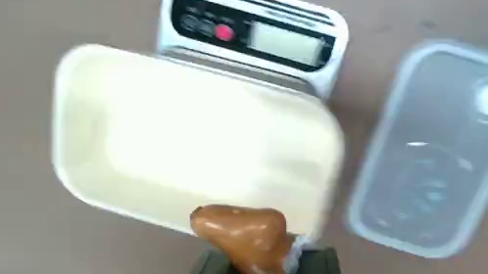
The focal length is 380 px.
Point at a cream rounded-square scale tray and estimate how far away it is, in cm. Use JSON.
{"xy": [160, 138], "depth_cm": 32.1}
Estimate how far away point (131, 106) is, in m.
0.319
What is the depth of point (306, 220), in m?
0.279
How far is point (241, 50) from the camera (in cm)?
31.0
